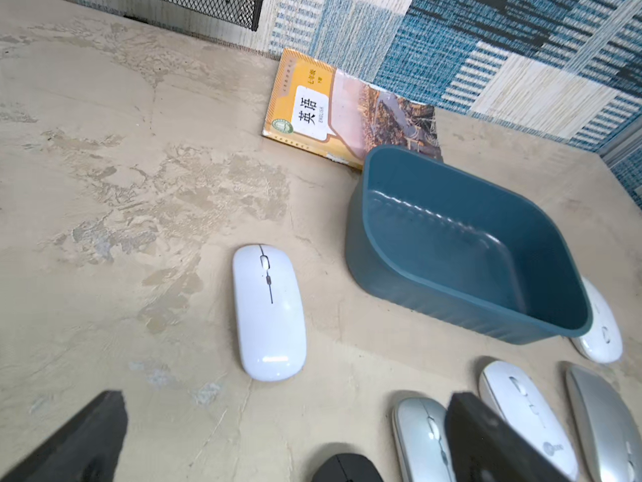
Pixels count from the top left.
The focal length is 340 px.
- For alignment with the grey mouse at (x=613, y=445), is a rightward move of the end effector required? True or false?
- true
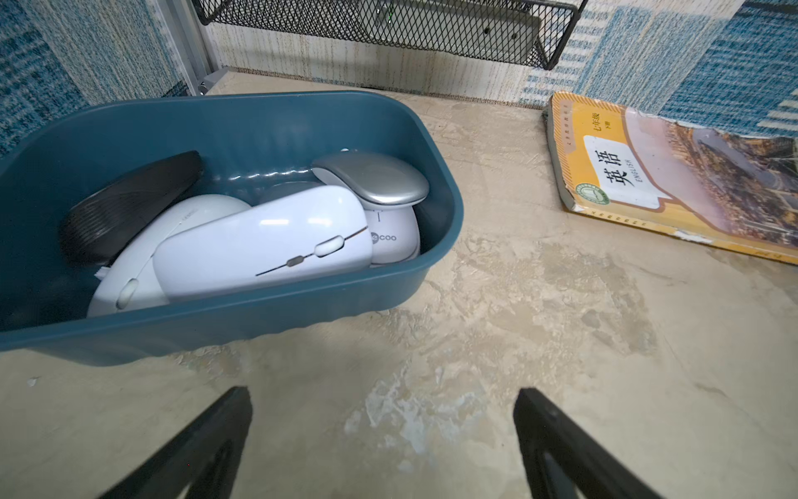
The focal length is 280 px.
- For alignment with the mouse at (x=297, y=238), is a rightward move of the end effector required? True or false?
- false
